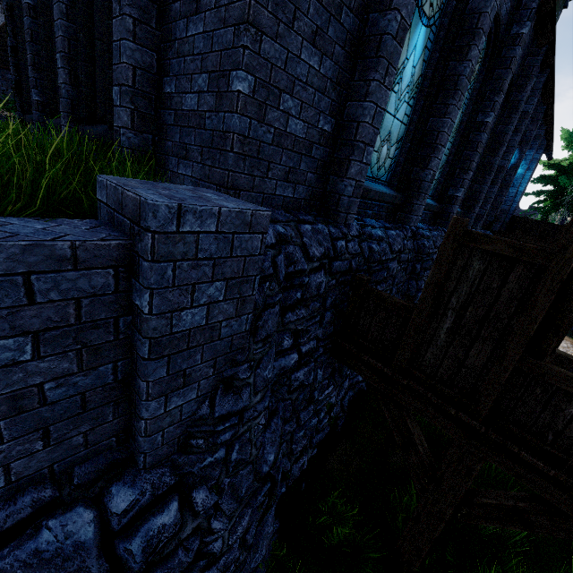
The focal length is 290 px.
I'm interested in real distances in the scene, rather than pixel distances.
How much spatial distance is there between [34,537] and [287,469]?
316 centimetres

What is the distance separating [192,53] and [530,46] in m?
11.6

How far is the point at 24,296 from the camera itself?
1.59m

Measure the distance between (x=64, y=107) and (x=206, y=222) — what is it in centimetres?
599

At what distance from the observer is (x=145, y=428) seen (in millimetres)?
2283

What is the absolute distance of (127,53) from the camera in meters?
3.53

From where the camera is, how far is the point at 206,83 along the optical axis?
321 centimetres

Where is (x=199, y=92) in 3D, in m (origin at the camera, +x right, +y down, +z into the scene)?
(-1.01, -2.24, 3.32)

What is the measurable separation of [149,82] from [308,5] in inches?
86.6

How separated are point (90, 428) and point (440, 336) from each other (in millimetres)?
3814

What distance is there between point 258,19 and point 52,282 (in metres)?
2.96

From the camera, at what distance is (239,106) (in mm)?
2941

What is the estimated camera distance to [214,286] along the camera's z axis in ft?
7.22

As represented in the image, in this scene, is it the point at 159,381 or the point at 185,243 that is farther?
the point at 159,381

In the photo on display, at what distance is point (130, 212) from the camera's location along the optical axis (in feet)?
6.05

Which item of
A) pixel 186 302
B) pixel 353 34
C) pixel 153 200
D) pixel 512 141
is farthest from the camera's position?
pixel 512 141

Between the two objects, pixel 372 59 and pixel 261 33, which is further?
pixel 372 59

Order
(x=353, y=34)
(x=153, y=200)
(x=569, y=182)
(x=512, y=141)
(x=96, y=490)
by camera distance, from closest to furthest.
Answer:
(x=153, y=200), (x=96, y=490), (x=353, y=34), (x=512, y=141), (x=569, y=182)

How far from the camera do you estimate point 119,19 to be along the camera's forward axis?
348cm

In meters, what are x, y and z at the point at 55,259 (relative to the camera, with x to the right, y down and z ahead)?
(-1.31, -0.15, 1.62)

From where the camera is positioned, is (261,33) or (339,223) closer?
(261,33)

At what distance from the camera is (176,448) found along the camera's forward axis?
8.61 ft

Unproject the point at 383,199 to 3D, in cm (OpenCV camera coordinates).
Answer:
(191, -171, 562)
